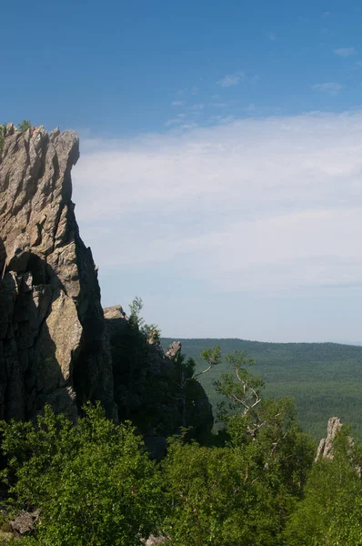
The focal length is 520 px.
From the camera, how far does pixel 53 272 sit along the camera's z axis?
230 feet

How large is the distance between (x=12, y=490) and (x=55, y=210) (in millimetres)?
46127

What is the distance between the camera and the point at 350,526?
111 feet

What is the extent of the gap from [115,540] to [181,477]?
747 inches

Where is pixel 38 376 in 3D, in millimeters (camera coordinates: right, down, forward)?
(-16918, 12269, 61938)

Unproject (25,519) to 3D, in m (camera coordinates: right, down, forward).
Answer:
(-11.18, 17.63, 37.34)

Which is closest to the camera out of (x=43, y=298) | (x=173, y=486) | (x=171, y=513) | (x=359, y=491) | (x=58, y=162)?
(x=171, y=513)

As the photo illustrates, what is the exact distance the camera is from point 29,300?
64.4 m

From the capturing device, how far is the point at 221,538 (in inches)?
1308

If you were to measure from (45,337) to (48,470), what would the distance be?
30.6 meters

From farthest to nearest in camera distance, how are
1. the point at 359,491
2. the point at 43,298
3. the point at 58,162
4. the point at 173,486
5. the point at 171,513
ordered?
the point at 58,162 → the point at 43,298 → the point at 359,491 → the point at 173,486 → the point at 171,513

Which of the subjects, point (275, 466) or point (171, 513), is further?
point (275, 466)

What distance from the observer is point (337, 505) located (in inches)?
1629

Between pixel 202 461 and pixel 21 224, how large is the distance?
144 feet

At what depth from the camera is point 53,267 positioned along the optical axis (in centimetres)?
7062

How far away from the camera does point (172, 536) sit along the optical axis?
105 feet

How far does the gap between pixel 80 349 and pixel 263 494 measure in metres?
28.1

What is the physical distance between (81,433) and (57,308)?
95.5 feet

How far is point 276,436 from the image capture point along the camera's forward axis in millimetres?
75000

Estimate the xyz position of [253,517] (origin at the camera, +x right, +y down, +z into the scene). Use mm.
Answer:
(5949, 20092, 42875)

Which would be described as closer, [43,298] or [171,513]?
[171,513]

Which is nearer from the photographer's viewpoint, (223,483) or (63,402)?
(223,483)

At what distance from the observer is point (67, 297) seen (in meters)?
68.1
